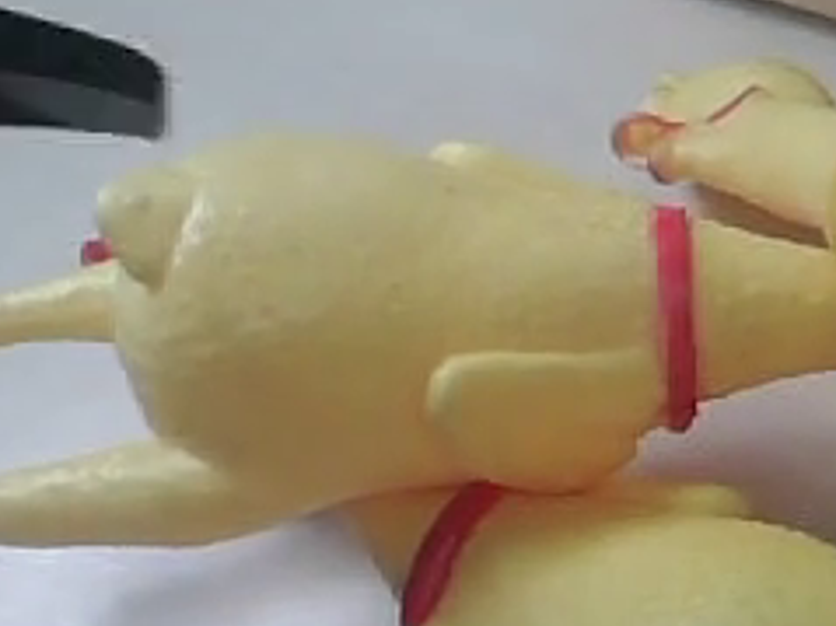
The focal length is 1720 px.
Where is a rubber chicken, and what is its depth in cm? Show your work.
Position in the image: (337, 316)
Edges: (390, 148), (437, 483)
Size in pixels = √((437 - 390)² + (483 - 148)²) = 338 px
Real size ≈ 7.0 cm
Distance from the camera = focal length × real size / size in pixels = 1720 × 7.0 / 338 = 35.6 cm
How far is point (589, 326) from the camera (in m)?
0.348
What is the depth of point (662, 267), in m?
0.353
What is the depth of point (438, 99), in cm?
51.8
